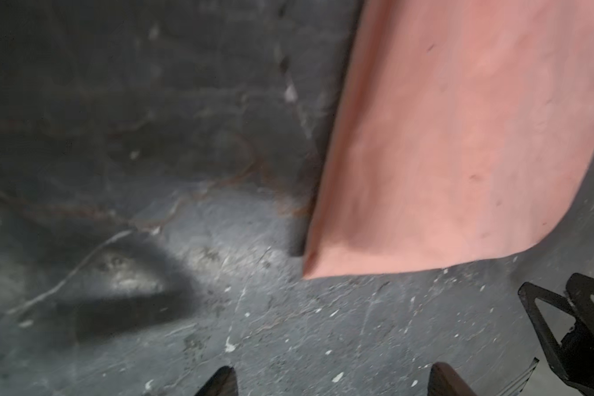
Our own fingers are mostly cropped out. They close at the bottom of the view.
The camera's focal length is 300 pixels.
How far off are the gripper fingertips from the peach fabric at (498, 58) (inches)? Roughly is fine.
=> 5
